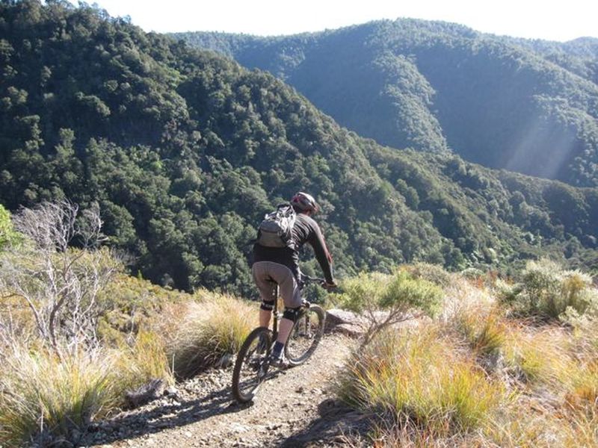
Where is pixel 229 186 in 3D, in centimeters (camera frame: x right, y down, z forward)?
(-694, -379, 4509)

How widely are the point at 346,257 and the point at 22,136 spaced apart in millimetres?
32098

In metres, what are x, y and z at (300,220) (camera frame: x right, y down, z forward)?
(0.02, -0.03, 3.99)

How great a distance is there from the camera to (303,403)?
3.80 meters

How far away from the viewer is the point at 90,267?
583 inches

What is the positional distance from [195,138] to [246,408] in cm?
4937

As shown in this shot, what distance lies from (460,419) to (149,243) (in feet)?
124

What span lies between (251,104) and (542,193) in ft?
165

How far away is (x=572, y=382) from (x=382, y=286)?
9.64ft

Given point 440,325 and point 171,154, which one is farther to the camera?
point 171,154

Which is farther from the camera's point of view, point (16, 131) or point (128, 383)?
point (16, 131)

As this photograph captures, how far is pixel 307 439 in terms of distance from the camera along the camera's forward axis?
9.39 ft

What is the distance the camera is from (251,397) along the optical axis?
376 cm

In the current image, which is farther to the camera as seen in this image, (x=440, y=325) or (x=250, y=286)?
(x=250, y=286)

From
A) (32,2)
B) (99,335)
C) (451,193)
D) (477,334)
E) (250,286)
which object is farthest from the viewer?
(451,193)

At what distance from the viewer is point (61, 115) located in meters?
45.9

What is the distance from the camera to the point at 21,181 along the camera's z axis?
36.6m

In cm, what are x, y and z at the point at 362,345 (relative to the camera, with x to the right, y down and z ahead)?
(52, 100, 370)

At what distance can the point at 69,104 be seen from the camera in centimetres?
4675

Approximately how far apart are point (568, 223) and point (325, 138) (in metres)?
42.2

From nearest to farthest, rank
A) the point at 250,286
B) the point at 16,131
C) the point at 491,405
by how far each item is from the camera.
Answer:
the point at 491,405 → the point at 250,286 → the point at 16,131

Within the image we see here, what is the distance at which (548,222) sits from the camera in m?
69.2

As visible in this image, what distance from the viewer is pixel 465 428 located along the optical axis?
253 cm
